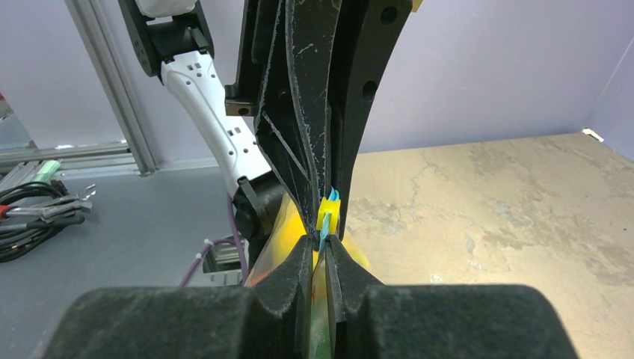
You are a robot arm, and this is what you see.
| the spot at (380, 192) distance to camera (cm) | 62 |
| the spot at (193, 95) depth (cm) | 40 |
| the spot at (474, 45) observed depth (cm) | 65 |
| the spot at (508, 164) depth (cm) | 68 |
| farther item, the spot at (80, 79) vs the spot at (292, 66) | spot at (80, 79) |
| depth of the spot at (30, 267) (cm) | 49 |
